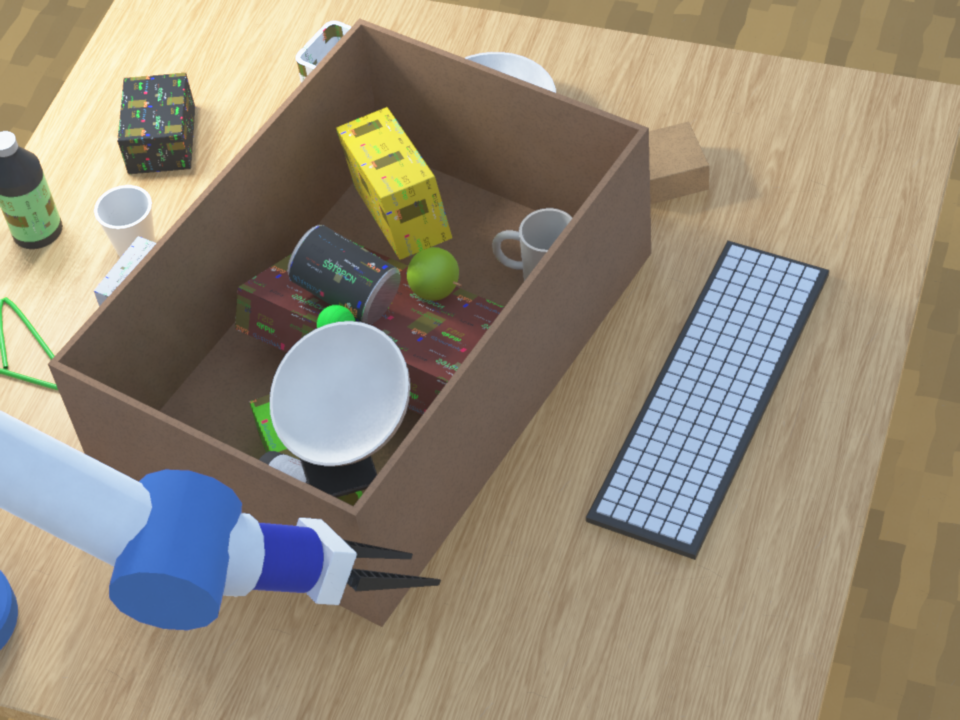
- Does the camera see the bottle seen at <26, 197> at a greater distance than the point at <163, 482>? (Y/N)
= Y
- distance from camera to the box seen at <676, 163>, in feet? Round it. Leave out the unit.
= 8
- Compared to the point at <437, 371>, how much farther from the lens is the point at <934, 395>, in feet? Round it. Leave out the unit.
= 3
- I want to know how far the keyboard seen at <708, 400> is from the camera. In feet, please. Round it. Leave out the unit.
= 8
- Give me the depth of the point at <537, 396>. In feet, please. Round it. Leave out the unit.
= 8
- the depth at the point at <75, 403>, in feet? Round it. Leave out the unit.
= 7
- Tell me the distance from the viewpoint to the point at <428, 275>. In feet, please. Round it. Leave out the unit.
= 8
- I'd like the distance from the camera to the point at <681, 370>. In feet, please. Round it. Leave out the unit.
= 8
